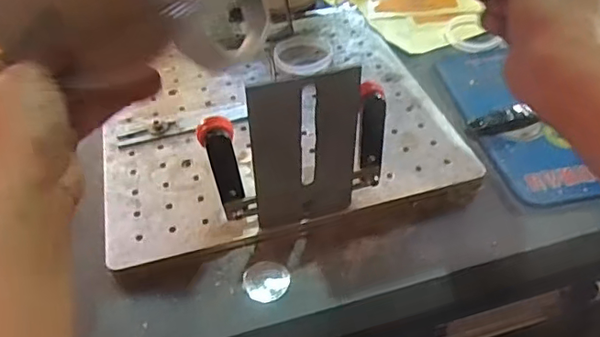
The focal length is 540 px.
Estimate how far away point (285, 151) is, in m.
0.361
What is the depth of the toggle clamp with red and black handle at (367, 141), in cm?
39.3
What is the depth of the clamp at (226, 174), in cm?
37.9
